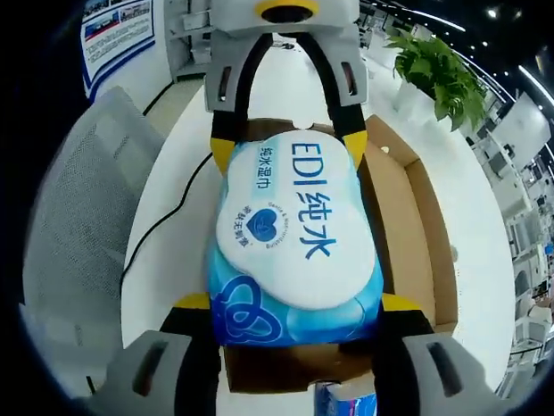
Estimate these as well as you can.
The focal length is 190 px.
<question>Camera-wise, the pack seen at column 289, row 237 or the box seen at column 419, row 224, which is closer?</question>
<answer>The pack sits closer.</answer>
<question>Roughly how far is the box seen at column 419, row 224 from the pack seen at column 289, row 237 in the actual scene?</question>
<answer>It comes to 26.9 centimeters.</answer>
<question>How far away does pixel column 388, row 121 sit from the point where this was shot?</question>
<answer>42.9 centimeters from the camera.</answer>
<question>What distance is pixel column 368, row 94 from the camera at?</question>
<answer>Pixel column 368, row 94 sits about 50.0 centimeters away.</answer>
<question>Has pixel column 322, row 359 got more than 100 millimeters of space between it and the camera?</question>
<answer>yes</answer>
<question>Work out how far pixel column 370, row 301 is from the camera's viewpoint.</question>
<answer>About 7.1 centimeters.</answer>
